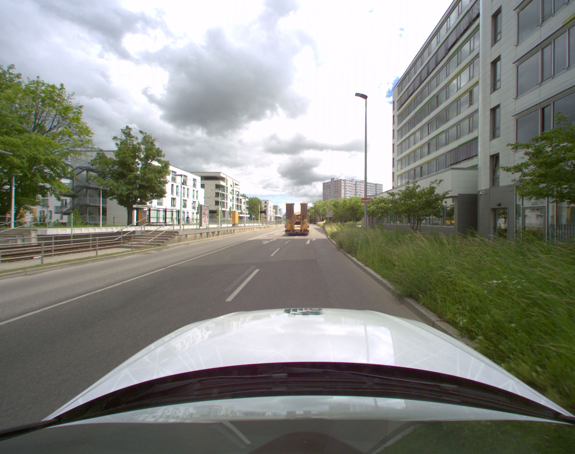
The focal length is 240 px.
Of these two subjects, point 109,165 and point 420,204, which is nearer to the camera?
point 420,204

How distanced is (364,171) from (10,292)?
518 inches

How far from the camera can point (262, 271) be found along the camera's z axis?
7316mm

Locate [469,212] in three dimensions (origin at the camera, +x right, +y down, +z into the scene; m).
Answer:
(15.46, -1.22, 19.24)

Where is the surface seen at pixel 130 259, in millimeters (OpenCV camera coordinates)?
(-6588, 1337, 10389)

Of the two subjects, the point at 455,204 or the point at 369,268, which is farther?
the point at 455,204

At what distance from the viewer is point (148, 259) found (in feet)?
34.3

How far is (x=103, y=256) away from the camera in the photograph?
10.4 meters

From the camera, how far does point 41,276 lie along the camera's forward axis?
7.25 meters

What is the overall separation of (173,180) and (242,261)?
176 ft

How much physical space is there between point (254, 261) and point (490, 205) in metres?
17.2

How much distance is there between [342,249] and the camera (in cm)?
1167

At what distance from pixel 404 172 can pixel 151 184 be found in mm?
44611

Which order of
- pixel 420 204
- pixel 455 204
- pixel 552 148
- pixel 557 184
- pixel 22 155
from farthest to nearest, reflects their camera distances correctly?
pixel 22 155 → pixel 455 204 → pixel 420 204 → pixel 552 148 → pixel 557 184

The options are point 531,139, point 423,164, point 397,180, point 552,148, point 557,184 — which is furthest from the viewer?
point 397,180

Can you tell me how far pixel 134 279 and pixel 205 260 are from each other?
125 inches

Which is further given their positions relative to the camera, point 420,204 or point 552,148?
point 420,204

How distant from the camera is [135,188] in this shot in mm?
30979

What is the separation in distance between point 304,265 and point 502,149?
652 inches

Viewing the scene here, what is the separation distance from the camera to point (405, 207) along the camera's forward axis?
12.9 metres

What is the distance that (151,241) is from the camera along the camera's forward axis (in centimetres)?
1515

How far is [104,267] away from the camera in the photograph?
8.75 meters

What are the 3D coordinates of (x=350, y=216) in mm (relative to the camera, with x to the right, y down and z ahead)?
(9026, -1417, 32971)
